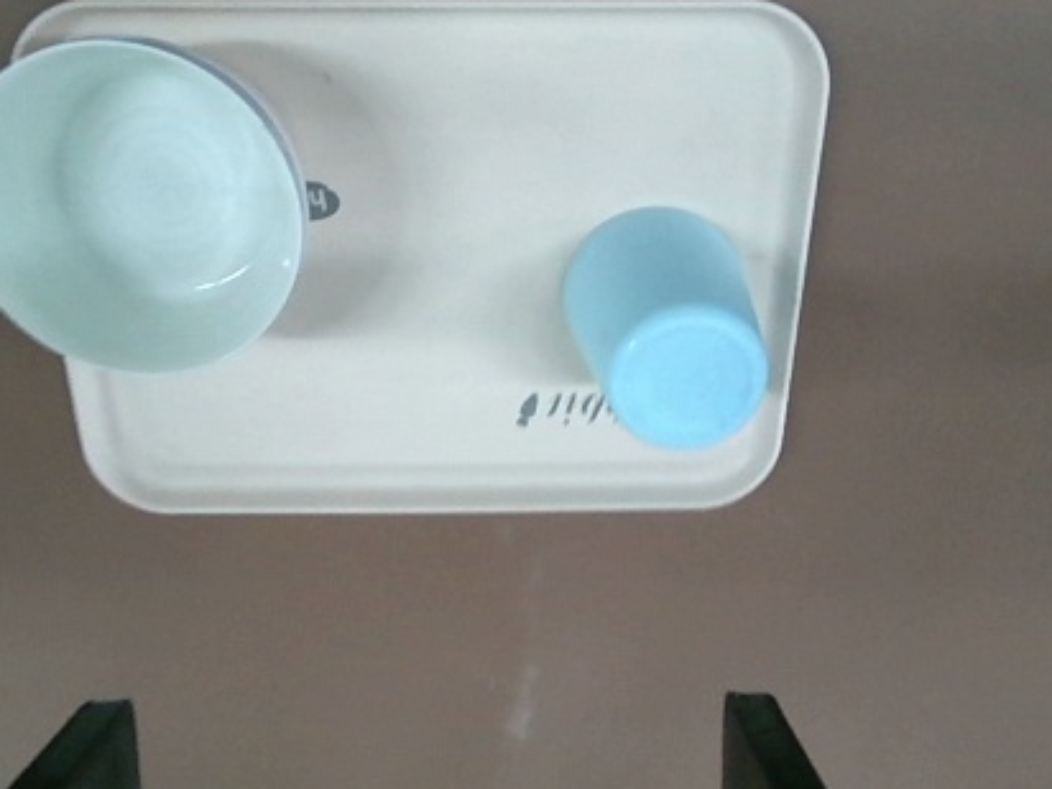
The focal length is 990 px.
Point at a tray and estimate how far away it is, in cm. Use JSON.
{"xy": [471, 136], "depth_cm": 38.3}
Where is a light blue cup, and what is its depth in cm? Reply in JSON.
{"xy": [657, 302], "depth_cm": 33.1}
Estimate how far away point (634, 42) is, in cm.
36.9
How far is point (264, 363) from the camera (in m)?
0.422
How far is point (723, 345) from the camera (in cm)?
32.4
